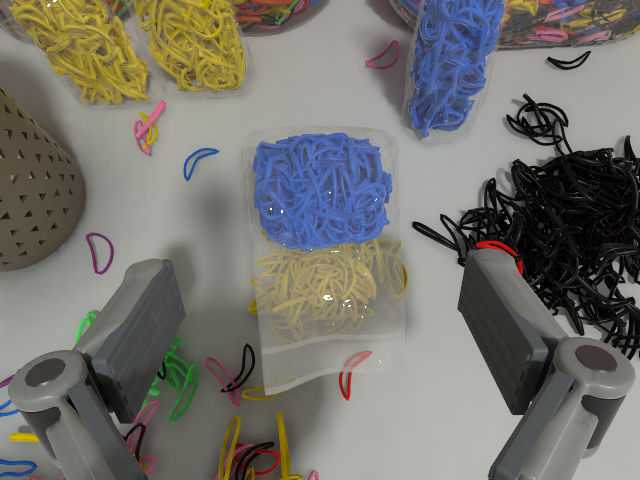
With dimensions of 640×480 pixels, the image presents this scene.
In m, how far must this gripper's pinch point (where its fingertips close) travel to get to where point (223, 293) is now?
0.090

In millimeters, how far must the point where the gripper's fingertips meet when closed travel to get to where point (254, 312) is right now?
77

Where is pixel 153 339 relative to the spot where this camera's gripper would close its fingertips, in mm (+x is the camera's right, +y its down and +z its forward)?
(-49, 15, -19)

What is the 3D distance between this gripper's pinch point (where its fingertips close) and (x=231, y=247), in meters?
0.094

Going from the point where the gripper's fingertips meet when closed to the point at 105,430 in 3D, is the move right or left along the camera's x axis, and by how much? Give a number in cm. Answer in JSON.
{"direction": "left", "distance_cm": 4.2}

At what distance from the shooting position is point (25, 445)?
0.190 m

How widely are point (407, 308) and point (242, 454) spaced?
0.106m

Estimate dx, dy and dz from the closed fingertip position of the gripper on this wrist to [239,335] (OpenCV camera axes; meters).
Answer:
(-0.041, 0.034, 0.066)

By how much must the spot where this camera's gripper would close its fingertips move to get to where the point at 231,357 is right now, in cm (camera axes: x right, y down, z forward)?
(-4.4, 4.4, 6.3)

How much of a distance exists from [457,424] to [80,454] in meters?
0.162

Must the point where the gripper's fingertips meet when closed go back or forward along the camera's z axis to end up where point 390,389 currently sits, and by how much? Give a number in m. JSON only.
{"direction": "forward", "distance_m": 0.056}

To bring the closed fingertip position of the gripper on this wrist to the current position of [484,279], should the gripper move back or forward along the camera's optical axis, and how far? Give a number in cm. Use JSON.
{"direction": "back", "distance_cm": 2.0}

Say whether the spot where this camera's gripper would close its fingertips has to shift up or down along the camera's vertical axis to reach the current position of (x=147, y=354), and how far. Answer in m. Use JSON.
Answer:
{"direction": "down", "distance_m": 0.018}

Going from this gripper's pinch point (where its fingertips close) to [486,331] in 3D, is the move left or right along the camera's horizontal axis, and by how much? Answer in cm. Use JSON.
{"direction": "right", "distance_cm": 4.8}

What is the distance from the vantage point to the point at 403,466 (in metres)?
0.182

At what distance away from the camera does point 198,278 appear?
21.2 centimetres

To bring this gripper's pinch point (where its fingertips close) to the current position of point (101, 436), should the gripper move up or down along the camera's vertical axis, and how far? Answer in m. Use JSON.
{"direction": "down", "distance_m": 0.023}

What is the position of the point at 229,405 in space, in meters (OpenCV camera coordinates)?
(-0.044, 0.080, 0.192)

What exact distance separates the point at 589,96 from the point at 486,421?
0.647 ft

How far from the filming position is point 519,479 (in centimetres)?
6.8
